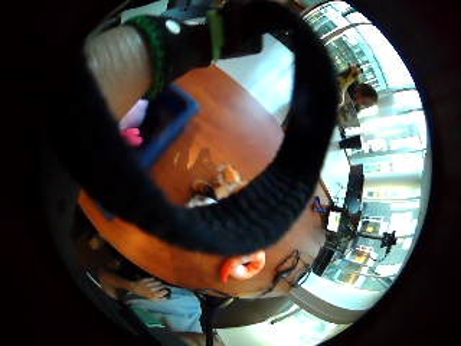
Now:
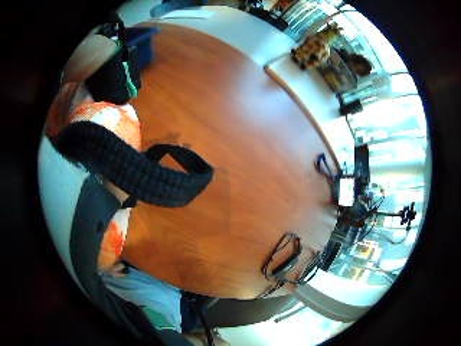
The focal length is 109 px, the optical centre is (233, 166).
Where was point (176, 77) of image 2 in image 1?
[208, 146]
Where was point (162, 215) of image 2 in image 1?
[209, 257]
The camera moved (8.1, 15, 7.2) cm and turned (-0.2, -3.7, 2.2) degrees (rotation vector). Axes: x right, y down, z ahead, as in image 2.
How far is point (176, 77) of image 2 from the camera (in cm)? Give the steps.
Match in image 1: (208, 146)
Lens distortion: too large to triangulate
Estimated depth ~ 17.3 cm
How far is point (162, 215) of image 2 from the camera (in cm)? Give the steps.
Match in image 1: (209, 257)
Lens distortion: too large to triangulate
Estimated depth ~ 14.9 cm
